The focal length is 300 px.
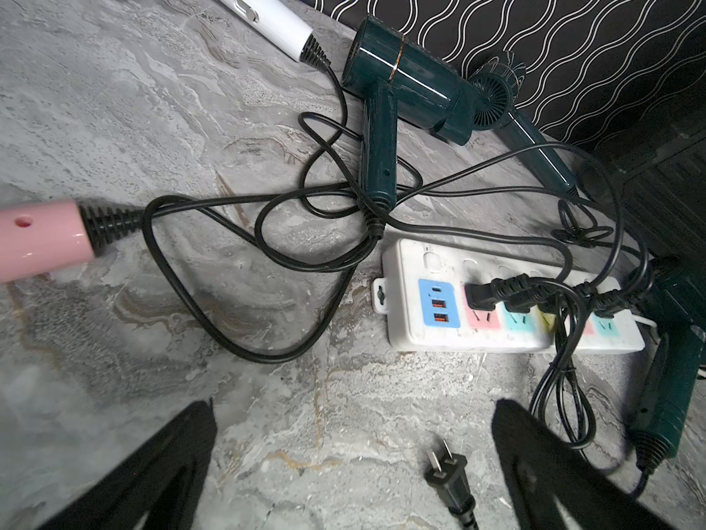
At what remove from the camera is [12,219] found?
0.450 ft

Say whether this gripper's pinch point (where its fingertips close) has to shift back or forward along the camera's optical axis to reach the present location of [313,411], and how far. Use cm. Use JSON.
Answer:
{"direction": "forward", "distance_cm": 9.5}

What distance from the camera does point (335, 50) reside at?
0.342m

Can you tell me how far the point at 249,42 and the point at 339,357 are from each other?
11.66 inches

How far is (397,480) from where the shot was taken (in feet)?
0.653

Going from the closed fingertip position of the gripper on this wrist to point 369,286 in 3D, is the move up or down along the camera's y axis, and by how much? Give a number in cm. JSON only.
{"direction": "up", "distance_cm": 3.0}

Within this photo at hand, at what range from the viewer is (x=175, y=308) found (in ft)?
0.596

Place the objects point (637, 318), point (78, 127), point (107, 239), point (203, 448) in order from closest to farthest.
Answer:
point (203, 448), point (107, 239), point (78, 127), point (637, 318)

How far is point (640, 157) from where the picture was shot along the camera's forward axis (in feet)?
1.267

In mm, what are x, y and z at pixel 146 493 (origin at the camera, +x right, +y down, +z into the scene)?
(-46, 47, 68)

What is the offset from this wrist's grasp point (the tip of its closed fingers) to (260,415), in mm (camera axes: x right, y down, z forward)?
(-56, 37, 83)

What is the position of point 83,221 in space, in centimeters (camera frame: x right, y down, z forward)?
(-13.9, -2.1, 15.3)

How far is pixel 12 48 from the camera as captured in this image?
196 mm

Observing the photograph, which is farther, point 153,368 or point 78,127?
point 78,127

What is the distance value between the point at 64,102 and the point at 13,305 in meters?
0.132

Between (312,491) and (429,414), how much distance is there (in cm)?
9.5

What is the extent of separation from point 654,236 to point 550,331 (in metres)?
0.345

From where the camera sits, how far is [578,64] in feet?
1.454

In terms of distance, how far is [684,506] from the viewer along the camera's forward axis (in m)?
0.299

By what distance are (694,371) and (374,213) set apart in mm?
401

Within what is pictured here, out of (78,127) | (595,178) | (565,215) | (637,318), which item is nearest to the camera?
(78,127)

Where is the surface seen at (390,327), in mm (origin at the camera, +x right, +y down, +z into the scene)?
(28, 44, 229)

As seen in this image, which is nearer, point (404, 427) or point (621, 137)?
point (404, 427)

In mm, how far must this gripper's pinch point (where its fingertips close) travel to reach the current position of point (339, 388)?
112

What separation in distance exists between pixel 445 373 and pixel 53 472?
234mm

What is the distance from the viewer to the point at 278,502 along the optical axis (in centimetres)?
16.9

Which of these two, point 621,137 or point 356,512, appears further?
point 621,137
